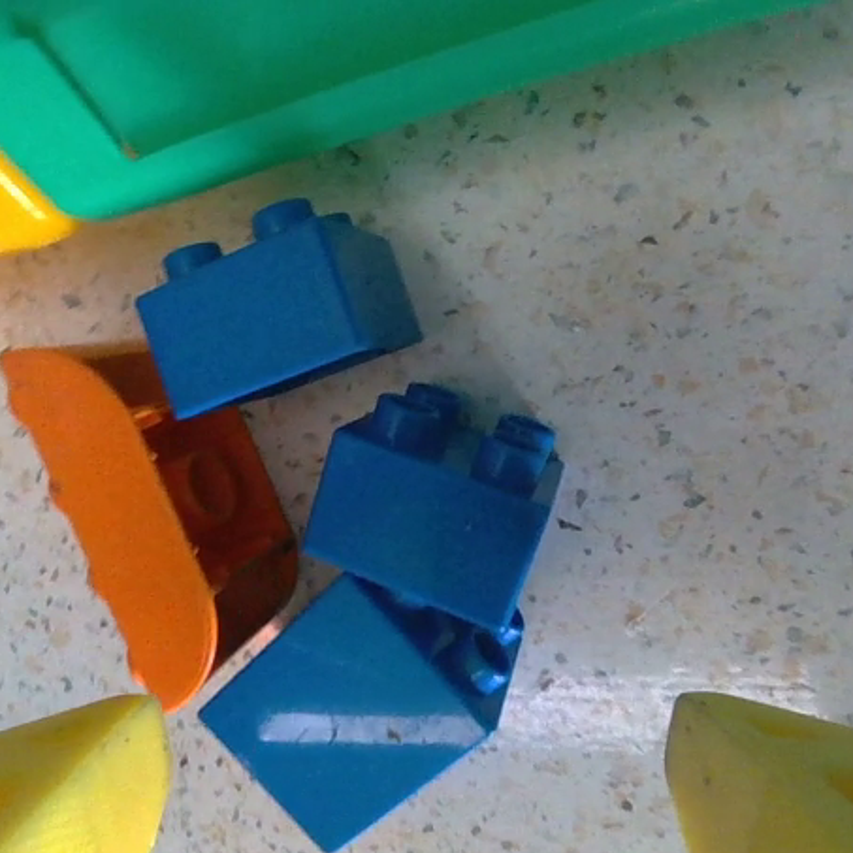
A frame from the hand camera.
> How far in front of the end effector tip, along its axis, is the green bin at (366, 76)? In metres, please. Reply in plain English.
The approach-axis offset between the TCP and the green bin at (366, 76) is 0.030 metres.
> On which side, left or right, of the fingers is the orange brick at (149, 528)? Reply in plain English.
Horizontally, the orange brick at (149, 528) is offset from the gripper to the left.
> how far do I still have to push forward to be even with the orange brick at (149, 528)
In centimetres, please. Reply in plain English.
The remaining forward travel before the fingers are even with the orange brick at (149, 528) is 2.9 centimetres.
